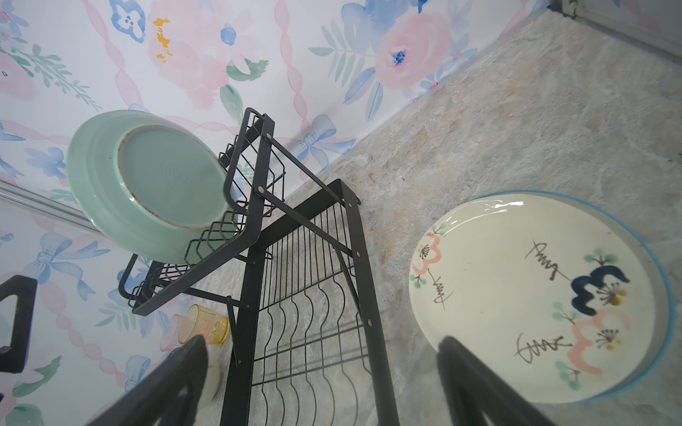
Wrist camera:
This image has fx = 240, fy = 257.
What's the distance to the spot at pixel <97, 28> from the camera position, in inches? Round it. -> 17 inches
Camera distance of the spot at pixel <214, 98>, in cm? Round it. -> 52 centimeters
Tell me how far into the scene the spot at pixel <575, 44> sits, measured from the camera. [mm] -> 343 millimeters
